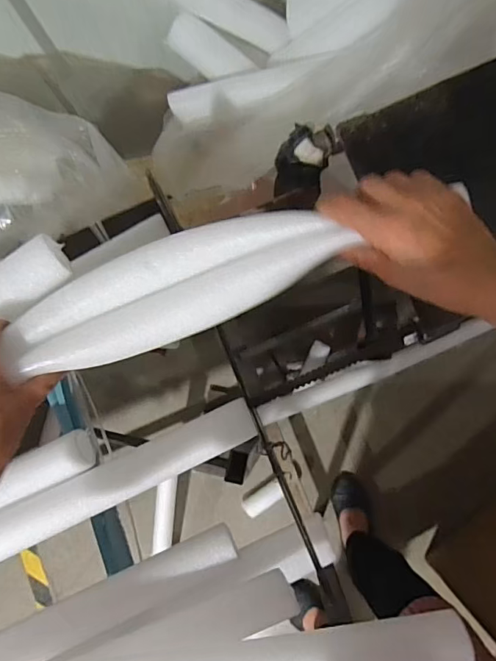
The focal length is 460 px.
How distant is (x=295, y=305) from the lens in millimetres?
1142

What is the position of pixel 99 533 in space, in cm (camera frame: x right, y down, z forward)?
(-17.4, 23.7, 53.2)

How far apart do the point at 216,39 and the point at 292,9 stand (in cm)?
11.2

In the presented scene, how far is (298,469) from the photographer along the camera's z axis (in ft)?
3.874

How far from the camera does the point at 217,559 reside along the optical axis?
465 millimetres

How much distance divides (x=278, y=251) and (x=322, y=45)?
40.9 cm

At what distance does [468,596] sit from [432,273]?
2.830ft

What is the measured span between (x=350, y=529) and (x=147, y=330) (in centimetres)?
92.4

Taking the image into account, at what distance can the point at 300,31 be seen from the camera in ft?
2.082

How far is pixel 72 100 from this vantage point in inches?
29.08

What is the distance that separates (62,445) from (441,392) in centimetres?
100.0

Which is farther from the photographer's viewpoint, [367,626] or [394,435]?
[394,435]

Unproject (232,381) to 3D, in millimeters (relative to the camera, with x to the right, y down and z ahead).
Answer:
(-44, 146, 1295)

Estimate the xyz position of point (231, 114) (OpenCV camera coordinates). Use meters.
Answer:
(-0.023, -0.290, 0.622)

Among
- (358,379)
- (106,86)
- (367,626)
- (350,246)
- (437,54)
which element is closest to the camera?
(350,246)

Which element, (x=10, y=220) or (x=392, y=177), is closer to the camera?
(x=392, y=177)

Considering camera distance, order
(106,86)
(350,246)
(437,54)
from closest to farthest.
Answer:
1. (350,246)
2. (437,54)
3. (106,86)

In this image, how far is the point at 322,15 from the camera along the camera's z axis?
0.599 m

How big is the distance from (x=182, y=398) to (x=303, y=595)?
2.611 feet

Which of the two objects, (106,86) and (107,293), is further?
(106,86)

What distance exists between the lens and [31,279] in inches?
15.25

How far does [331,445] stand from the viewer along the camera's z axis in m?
1.186

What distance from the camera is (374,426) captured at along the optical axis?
1.183 meters
